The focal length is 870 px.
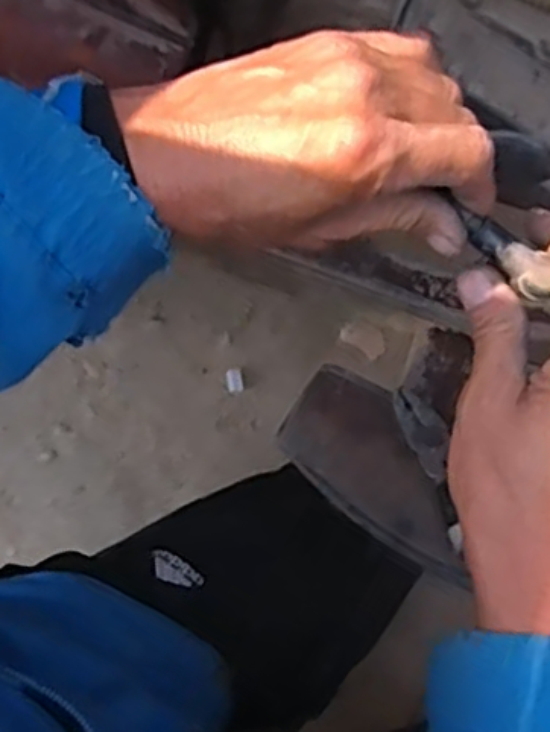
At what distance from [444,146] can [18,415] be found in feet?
2.312

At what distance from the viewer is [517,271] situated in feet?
1.192

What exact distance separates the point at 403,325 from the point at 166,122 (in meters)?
0.419

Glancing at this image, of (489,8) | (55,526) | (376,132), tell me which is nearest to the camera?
(376,132)

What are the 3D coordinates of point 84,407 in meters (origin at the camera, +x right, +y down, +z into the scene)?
(-0.209, 0.046, 0.935)

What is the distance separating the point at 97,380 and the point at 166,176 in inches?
25.29

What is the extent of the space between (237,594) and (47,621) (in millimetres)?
164

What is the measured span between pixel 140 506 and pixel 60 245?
0.629 m

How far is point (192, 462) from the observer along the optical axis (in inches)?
36.63

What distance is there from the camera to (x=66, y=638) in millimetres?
505

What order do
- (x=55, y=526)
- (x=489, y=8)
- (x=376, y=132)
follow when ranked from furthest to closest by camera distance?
(x=55, y=526)
(x=489, y=8)
(x=376, y=132)

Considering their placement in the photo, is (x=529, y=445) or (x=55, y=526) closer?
(x=529, y=445)

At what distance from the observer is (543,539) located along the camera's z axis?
0.337m

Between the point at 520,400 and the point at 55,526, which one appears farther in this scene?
the point at 55,526

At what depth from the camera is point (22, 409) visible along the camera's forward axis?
923 millimetres

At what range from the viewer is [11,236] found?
12.22 inches

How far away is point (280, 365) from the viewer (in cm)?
96.1

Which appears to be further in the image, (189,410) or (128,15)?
(189,410)

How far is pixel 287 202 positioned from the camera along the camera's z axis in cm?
32.2

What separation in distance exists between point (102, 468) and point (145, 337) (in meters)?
0.151

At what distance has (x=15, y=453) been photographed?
90.9 centimetres

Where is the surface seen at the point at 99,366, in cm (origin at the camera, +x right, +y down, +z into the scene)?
(-19.4, 0.1, 94.8)

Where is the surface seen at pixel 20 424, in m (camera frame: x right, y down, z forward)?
(-0.275, 0.063, 0.920)
